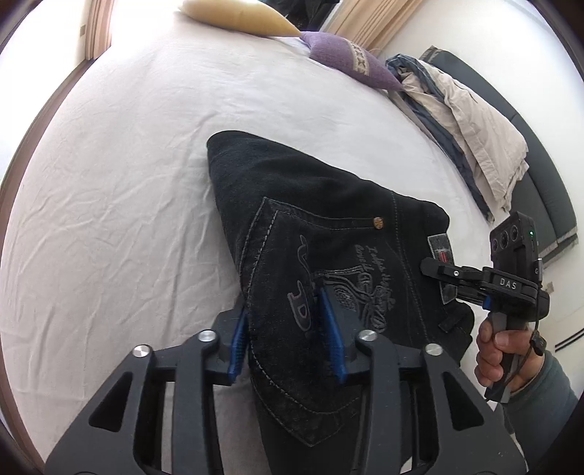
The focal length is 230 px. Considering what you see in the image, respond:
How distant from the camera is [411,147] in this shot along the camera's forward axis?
55.8 centimetres

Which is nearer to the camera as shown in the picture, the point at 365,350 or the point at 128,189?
the point at 365,350

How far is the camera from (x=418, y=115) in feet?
2.715

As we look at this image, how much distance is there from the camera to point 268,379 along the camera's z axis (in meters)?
0.096

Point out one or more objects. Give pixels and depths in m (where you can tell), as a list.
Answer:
- black pants (310, 227): 0.160 m
- purple pillow (347, 59): 0.650 m
- white bed sheet (109, 204): 0.135 m
- yellow pillow (237, 18)

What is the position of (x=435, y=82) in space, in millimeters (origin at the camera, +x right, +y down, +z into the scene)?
(693, -718, 686)

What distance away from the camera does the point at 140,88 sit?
20.8 cm

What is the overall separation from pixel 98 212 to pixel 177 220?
0.069 meters

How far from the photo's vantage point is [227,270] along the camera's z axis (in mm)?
158

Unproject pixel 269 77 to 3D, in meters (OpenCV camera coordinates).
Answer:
(-0.033, -0.317, 0.367)

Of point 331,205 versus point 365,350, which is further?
point 331,205

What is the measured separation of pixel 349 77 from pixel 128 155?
85.2 cm

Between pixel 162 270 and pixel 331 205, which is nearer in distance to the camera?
pixel 162 270

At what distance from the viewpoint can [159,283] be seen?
0.131 meters

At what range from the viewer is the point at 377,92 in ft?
2.625

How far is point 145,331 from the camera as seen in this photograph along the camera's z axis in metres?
0.112

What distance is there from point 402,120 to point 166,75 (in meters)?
0.806

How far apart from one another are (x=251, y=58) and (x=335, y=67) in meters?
0.436
